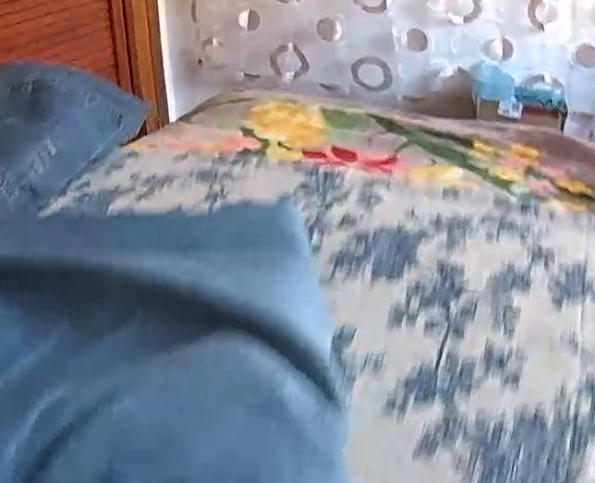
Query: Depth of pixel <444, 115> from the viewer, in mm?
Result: Looks like 2285 millimeters.
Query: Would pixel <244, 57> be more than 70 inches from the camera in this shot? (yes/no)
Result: Yes
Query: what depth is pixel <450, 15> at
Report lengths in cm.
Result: Pixel <450, 15> sits about 208.7 centimeters away.
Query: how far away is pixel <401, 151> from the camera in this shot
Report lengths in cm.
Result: Around 147.2 centimeters.
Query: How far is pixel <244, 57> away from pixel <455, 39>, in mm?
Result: Straight line: 885 millimeters.
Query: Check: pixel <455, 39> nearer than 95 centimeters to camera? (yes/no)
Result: No
